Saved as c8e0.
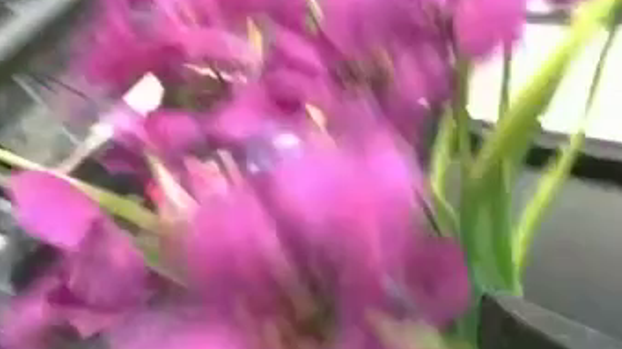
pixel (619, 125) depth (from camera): 0.490 m
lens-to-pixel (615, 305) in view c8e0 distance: 0.384 m
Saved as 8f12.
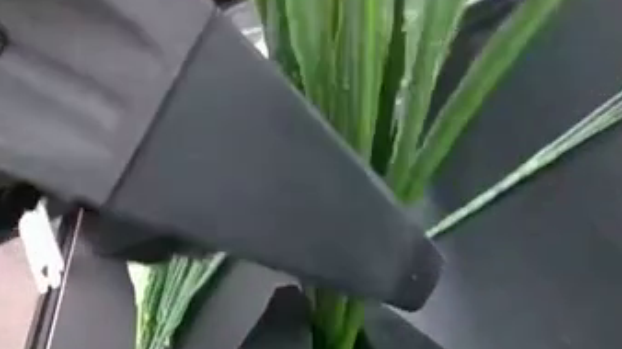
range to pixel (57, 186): 0.075 m
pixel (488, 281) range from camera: 0.316 m
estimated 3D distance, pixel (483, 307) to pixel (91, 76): 0.270 m
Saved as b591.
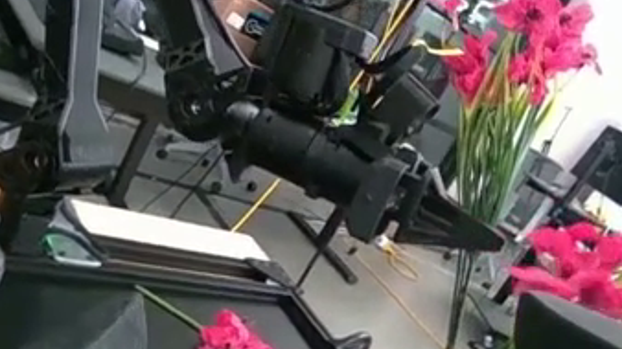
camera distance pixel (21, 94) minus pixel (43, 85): 0.325 m
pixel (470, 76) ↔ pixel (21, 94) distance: 0.684 m
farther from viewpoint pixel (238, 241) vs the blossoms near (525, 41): pixel (238, 241)
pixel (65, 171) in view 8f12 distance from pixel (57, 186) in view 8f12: 0.002 m
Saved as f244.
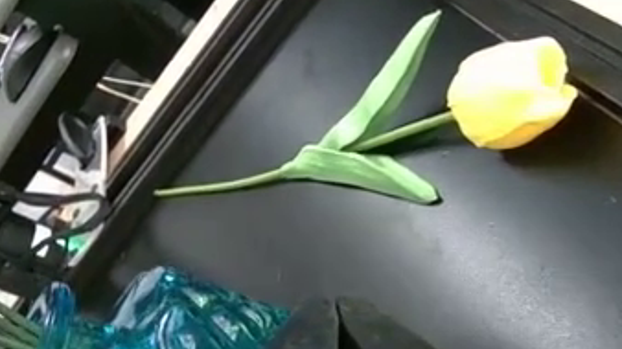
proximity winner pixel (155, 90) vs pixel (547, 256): pixel (547, 256)
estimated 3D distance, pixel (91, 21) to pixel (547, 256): 0.680 m
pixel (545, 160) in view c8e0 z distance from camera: 0.488 m
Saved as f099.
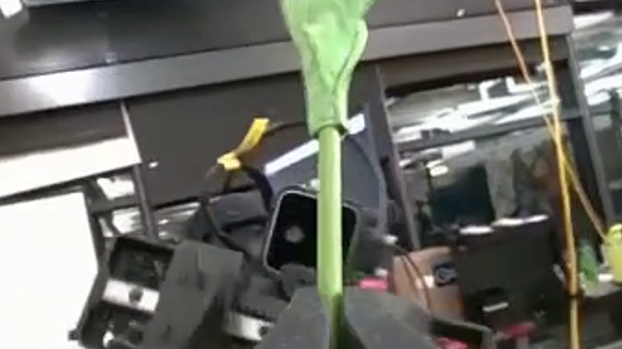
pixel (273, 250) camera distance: 0.296 m
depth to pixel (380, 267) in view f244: 0.247 m
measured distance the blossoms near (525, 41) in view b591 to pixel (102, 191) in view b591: 2.441 m
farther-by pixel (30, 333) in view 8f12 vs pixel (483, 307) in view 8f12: 0.139 m
